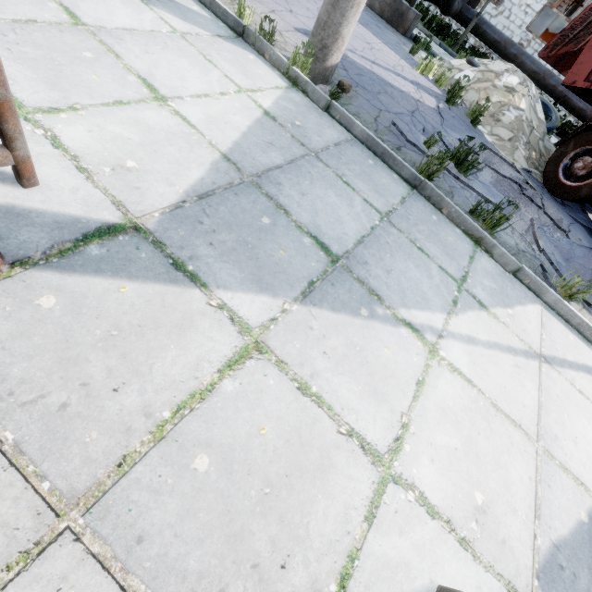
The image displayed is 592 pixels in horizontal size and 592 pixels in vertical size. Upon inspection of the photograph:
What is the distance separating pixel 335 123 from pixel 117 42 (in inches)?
91.9

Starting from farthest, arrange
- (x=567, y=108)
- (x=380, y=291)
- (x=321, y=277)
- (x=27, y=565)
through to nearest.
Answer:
(x=567, y=108) → (x=380, y=291) → (x=321, y=277) → (x=27, y=565)

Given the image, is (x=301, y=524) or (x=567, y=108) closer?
(x=301, y=524)

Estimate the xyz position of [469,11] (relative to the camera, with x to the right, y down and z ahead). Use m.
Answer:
(7.18, -11.78, 12.26)

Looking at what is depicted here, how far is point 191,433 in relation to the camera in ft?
4.28

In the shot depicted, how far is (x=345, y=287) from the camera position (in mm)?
2205

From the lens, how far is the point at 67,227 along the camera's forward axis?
61.5 inches

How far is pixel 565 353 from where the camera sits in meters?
3.05

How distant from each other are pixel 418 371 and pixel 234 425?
1330mm

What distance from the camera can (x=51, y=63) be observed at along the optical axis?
7.07 feet

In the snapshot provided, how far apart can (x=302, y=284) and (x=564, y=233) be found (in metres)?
5.89

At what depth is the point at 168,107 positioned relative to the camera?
2.46 meters

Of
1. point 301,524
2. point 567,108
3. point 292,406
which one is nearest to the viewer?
point 301,524

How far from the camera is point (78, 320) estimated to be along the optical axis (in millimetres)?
1352

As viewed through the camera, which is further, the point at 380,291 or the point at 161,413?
the point at 380,291

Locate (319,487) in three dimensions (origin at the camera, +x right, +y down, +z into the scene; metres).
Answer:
(0.11, 0.91, 1.41)

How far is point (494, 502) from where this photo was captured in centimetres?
176

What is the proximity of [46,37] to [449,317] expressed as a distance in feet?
12.8

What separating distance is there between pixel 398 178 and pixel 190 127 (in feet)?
7.90

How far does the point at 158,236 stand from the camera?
176 cm

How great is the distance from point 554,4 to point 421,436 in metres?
39.2

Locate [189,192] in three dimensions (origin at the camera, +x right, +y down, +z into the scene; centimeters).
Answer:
(-74, -71, 205)
